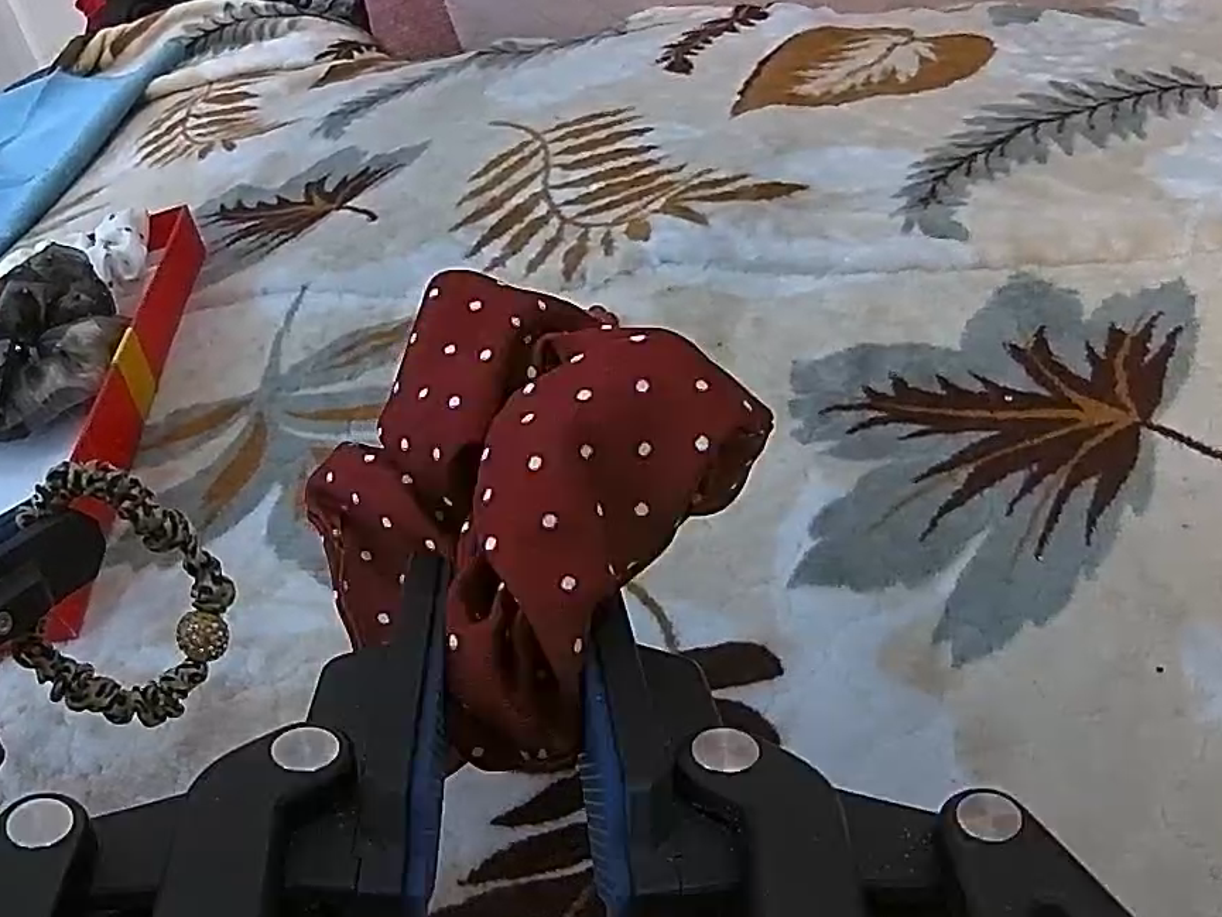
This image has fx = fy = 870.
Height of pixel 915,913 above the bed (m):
0.101
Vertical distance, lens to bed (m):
0.184
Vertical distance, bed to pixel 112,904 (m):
0.120
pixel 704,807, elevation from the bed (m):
0.104
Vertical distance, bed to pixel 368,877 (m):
0.113
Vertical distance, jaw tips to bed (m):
0.079
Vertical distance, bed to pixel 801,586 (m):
0.000
